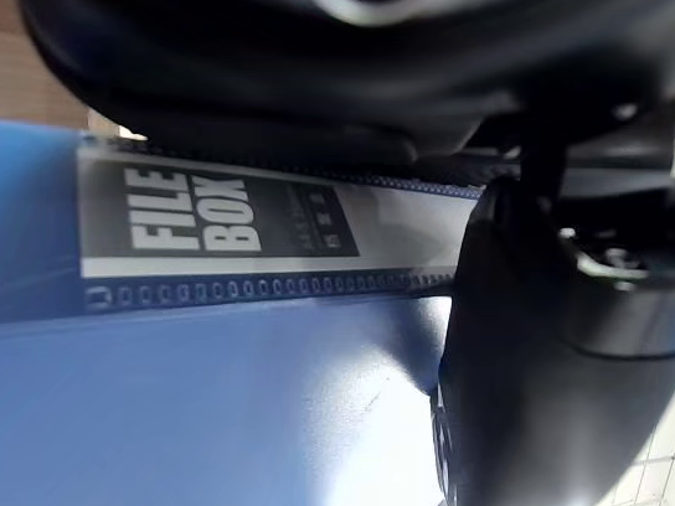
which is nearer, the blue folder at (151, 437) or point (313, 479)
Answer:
The blue folder at (151, 437).
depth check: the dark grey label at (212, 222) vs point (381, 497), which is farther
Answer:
Point (381, 497).
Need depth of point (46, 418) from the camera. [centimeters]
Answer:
5.7 centimeters.
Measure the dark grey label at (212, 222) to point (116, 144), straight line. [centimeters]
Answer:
2.2 centimeters.
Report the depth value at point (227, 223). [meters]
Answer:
0.070 meters.
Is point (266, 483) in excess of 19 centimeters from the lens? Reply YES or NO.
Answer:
NO.
